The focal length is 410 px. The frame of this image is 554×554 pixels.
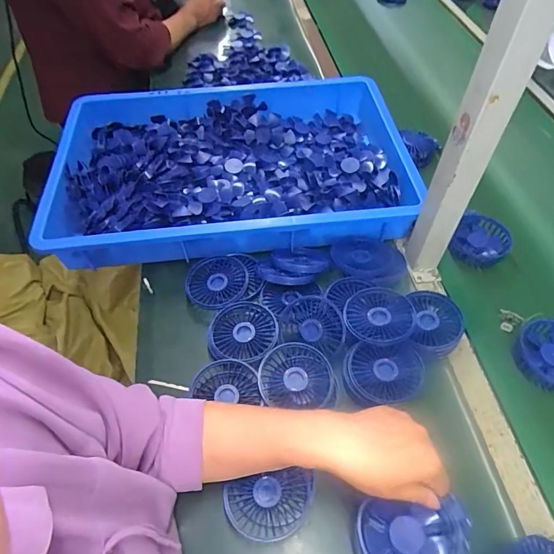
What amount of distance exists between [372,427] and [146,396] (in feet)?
0.71

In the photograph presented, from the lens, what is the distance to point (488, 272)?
35.22 inches

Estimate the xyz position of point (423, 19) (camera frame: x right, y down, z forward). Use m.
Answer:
(0.435, -0.762, 1.222)

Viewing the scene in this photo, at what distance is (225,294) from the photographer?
1.933 ft

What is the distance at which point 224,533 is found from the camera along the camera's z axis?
42.9 centimetres

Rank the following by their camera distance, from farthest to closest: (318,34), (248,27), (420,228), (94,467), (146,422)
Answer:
1. (318,34)
2. (248,27)
3. (420,228)
4. (146,422)
5. (94,467)

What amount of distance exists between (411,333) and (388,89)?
1.28 metres

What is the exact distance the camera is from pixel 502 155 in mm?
774

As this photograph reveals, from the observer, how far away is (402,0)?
112.9 cm

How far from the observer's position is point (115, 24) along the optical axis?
939mm

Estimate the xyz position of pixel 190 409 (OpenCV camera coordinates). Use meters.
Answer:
(-0.087, 0.132, 0.412)

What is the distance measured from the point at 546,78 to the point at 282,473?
97.7 cm

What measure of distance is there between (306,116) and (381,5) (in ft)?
2.08

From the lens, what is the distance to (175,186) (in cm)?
64.2

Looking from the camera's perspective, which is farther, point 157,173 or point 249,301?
point 157,173

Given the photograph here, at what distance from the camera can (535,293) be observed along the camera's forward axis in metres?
0.84

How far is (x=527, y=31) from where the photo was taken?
13.64 inches

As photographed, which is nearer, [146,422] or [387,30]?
[146,422]

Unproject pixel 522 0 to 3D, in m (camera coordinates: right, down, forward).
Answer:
(0.197, -0.222, 0.331)

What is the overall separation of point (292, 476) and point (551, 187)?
2.262 feet

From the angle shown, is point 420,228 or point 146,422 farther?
point 420,228

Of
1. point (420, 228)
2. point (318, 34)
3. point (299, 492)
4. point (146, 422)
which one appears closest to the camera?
point (146, 422)

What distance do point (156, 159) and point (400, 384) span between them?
1.712 ft
